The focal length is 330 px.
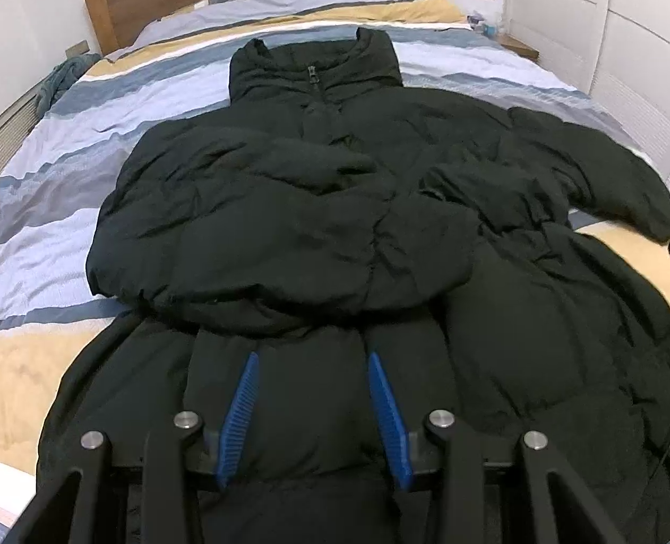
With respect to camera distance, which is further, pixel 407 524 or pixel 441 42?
pixel 441 42

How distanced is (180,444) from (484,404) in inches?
5.71

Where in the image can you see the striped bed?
[0,244]

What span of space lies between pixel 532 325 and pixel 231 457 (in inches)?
6.92

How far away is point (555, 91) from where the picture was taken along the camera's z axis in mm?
566

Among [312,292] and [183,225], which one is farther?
[183,225]

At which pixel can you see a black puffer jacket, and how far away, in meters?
(372, 233), 0.182 meters

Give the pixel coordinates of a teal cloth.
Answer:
(64, 74)

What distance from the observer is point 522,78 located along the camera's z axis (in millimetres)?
595

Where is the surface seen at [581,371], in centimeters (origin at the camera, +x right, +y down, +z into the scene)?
(15.5, 6.2, 15.4)

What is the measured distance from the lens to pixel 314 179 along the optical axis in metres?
0.210

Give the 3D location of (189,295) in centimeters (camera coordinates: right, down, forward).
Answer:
(-8.3, 1.4, 17.3)

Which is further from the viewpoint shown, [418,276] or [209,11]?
[209,11]

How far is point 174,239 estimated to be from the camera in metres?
0.190

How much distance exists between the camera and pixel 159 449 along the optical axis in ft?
0.191

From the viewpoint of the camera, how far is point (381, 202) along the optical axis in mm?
196

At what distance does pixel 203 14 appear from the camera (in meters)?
0.966

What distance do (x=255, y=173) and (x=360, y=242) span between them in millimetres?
94

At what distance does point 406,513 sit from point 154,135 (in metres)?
0.396

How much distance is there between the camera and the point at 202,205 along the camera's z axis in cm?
20.1
